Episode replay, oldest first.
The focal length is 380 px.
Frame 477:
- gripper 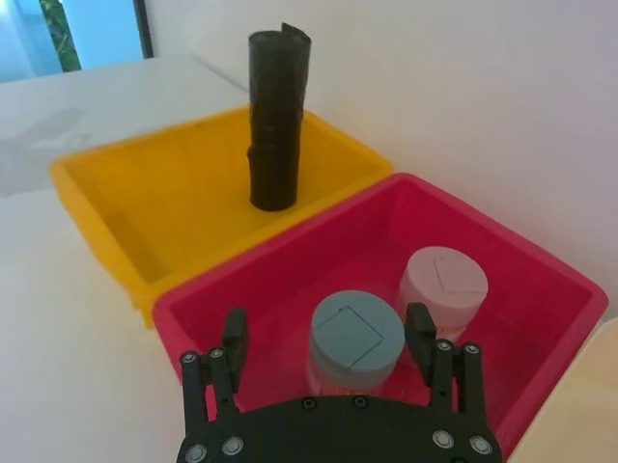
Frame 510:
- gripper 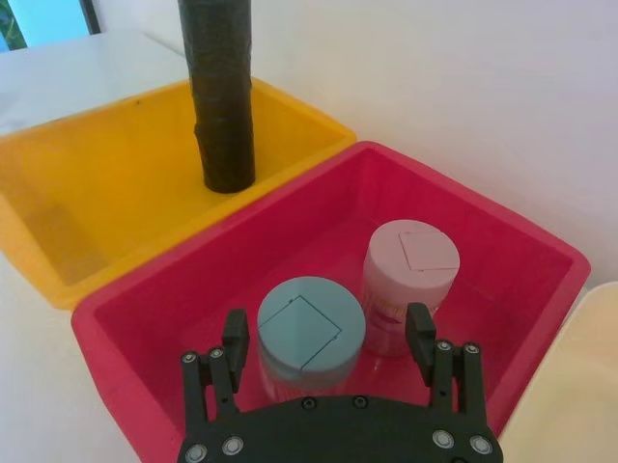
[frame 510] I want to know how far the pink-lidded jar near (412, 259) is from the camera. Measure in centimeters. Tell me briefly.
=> About 20.4 centimetres.
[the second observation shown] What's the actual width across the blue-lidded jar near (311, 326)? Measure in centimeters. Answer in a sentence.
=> I'd estimate 4.7 centimetres.
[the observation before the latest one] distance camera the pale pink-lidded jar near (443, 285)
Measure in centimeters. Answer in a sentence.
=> That's 22.8 centimetres.
